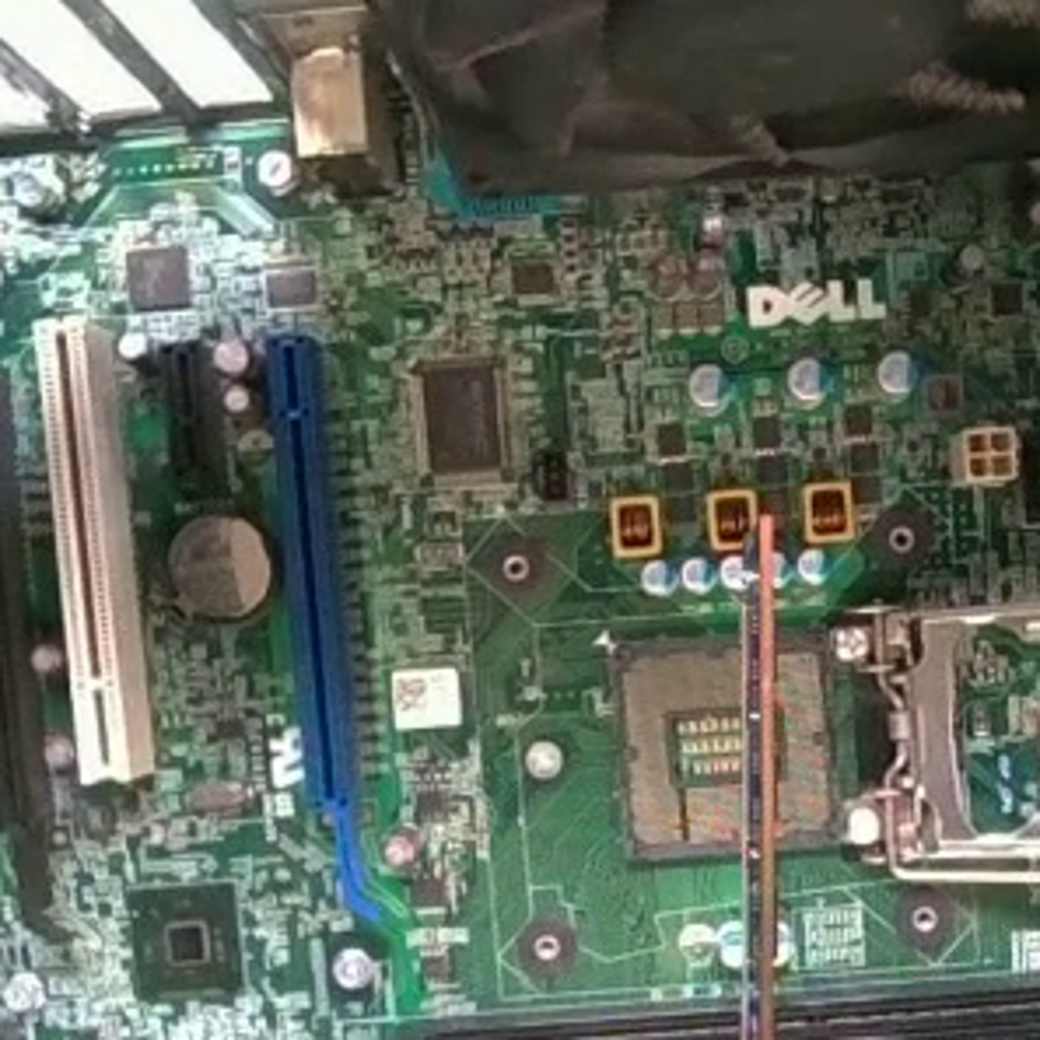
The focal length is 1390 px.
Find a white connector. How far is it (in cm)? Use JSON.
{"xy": [92, 534], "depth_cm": 25.5}
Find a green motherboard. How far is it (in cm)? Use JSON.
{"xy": [383, 901], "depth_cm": 27.6}
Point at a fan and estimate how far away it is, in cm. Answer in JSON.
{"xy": [873, 19], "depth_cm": 16.2}
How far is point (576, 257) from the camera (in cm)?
26.6
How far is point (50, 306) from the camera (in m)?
0.27
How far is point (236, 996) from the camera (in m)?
0.28
